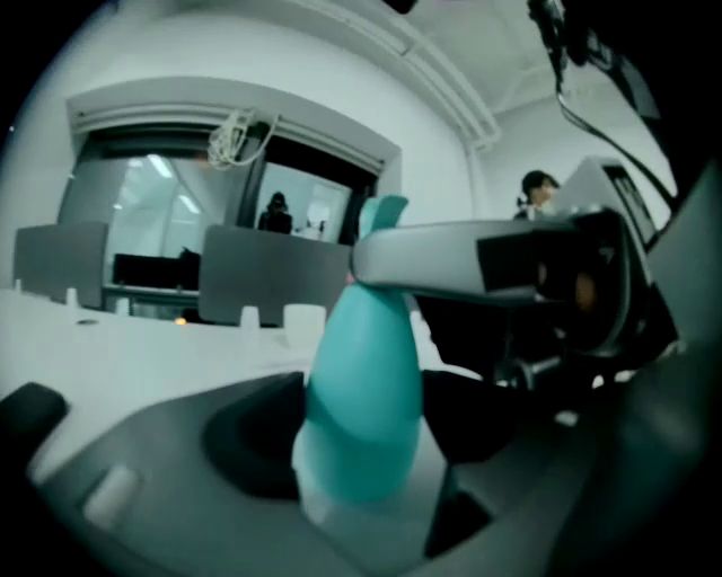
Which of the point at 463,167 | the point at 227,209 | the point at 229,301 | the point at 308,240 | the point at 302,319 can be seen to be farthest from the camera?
the point at 463,167

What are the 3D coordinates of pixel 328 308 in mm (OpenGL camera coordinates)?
(-98, -51, -476)

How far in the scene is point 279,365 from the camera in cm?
23.2

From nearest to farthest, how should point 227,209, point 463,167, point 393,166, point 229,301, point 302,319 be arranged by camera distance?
1. point 302,319
2. point 229,301
3. point 227,209
4. point 393,166
5. point 463,167

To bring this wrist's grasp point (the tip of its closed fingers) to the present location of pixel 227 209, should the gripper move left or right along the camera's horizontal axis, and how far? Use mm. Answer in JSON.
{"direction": "left", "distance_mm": 622}

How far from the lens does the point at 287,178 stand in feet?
3.23

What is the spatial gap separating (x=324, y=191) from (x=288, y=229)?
41.1cm

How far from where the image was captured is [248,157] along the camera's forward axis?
619 mm

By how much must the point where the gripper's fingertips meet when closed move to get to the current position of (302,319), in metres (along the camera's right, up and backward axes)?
(-0.116, 0.001, -0.183)

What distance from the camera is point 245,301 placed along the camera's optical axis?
0.37 m

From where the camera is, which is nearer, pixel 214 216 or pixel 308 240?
pixel 308 240

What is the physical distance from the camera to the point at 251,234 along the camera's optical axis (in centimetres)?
36.8

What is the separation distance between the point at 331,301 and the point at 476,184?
1985 mm

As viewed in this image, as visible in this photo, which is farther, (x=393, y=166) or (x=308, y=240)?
(x=393, y=166)

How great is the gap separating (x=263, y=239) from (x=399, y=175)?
2.862 feet

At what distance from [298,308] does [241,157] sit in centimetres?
88.0

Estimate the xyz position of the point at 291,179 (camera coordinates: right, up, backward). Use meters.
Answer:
(-0.495, 0.766, -1.004)

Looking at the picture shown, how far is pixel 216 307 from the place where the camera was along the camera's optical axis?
0.34m

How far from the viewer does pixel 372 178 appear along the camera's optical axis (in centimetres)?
106.1

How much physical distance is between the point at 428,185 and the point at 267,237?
3.583ft

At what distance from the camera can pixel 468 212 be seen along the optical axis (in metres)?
1.41

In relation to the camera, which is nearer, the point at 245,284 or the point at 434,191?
the point at 245,284

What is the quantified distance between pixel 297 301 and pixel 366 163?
101.5cm

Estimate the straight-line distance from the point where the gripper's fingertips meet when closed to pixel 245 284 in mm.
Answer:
400

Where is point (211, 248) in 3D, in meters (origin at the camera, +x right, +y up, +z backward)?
(-0.365, 0.101, -0.324)

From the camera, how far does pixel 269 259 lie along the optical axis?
39.4 cm
